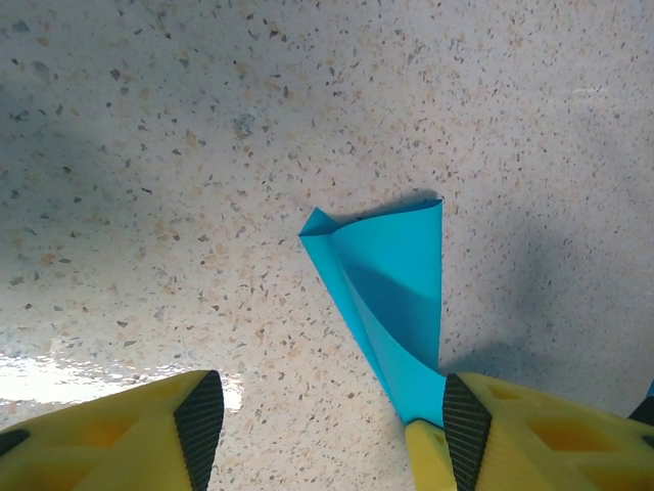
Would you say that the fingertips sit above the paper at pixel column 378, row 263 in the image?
No.
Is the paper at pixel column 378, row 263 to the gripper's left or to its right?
Right, that's it.
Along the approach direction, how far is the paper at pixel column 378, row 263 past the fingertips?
Something like 9.0 cm.
